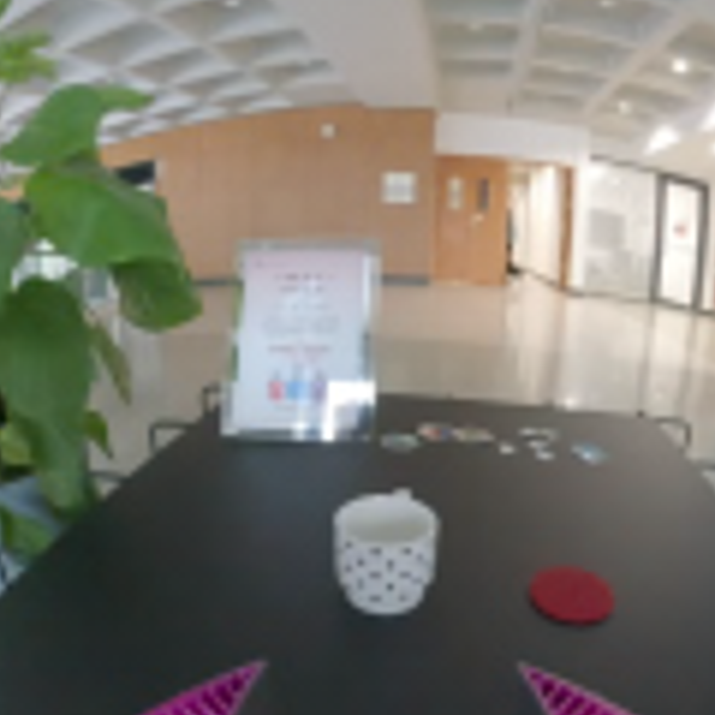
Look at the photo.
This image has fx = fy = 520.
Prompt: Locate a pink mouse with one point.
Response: I can't see the pink mouse here.

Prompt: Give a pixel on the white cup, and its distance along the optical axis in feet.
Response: (384, 551), 1.3 feet

